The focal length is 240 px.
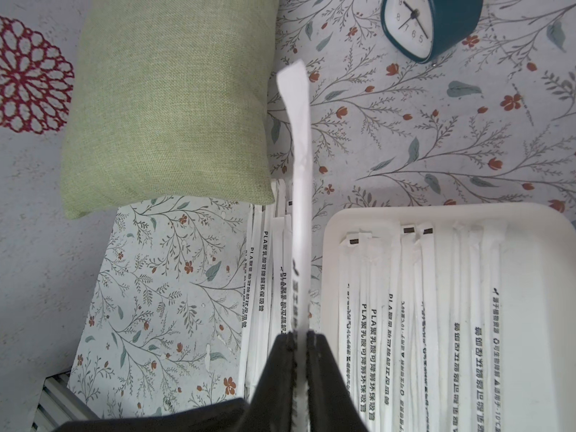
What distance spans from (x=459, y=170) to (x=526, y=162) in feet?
0.172

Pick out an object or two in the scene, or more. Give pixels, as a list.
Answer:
- storage box [444,211]

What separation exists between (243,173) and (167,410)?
0.334m

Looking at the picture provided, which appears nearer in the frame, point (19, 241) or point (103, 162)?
point (103, 162)

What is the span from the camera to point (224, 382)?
0.316 meters

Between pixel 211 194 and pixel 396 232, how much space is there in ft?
0.687

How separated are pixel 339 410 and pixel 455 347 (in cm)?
21.1

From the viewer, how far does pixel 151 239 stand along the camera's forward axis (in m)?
0.439

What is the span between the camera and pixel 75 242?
0.518 metres

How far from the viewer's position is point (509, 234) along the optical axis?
20.6 centimetres

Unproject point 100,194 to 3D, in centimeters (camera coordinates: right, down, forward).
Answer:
(-28.0, -3.1, 37.7)

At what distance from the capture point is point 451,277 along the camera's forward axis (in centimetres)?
22.0

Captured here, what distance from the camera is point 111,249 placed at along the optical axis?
1.599 ft

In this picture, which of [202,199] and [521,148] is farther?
[202,199]

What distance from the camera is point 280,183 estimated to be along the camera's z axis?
32.8cm

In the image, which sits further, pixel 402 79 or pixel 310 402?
pixel 402 79

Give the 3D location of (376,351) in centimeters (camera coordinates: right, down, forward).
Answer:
(8.7, 12.3, 23.4)

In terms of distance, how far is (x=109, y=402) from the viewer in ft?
1.333
